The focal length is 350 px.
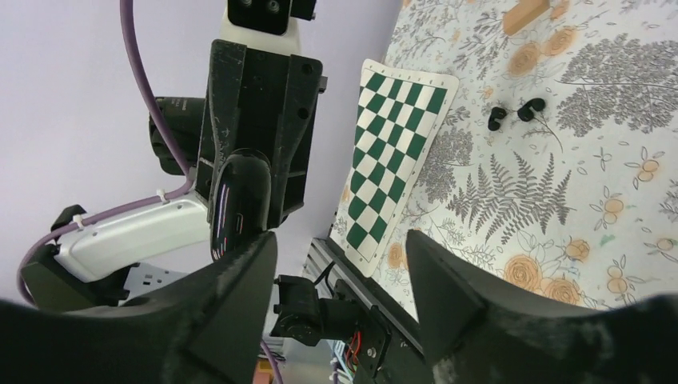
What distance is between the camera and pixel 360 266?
0.592 meters

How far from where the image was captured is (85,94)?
2.042 ft

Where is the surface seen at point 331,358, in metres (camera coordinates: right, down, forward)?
(-0.019, 0.289, 0.613)

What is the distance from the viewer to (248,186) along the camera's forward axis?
136mm

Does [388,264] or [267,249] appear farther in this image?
[388,264]

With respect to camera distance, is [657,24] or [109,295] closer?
[657,24]

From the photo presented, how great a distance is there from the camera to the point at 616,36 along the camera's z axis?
0.297 meters

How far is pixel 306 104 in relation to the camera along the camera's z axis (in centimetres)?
22.1

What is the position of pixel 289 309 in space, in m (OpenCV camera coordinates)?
(-0.073, 0.156, 0.476)

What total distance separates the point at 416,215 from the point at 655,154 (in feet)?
0.922

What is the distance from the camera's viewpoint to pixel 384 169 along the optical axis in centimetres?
60.6

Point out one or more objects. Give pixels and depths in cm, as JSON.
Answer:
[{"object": "case", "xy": [238, 204], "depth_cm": 13.6}]

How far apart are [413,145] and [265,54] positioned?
1.164ft

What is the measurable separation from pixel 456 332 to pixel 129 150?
2.421ft

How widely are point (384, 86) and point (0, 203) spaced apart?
0.740m

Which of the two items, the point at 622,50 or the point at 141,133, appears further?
the point at 141,133

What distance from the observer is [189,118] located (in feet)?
0.952

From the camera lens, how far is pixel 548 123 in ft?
1.106
